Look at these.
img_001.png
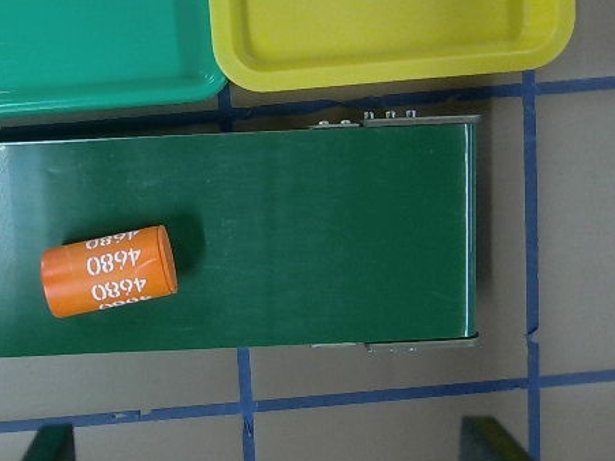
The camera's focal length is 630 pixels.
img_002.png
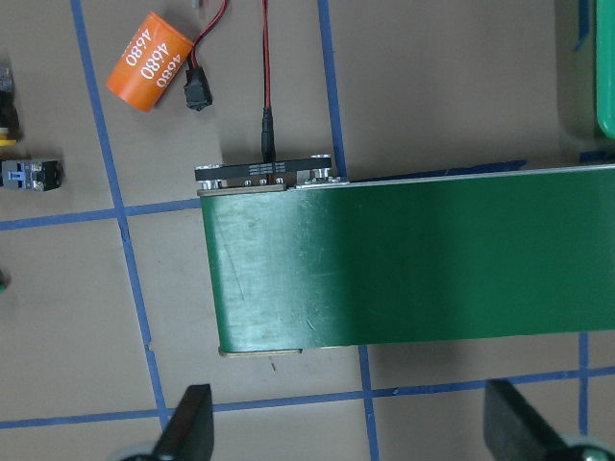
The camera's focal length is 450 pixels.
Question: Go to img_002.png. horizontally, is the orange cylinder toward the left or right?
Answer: left

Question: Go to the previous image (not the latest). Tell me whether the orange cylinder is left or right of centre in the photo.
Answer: left

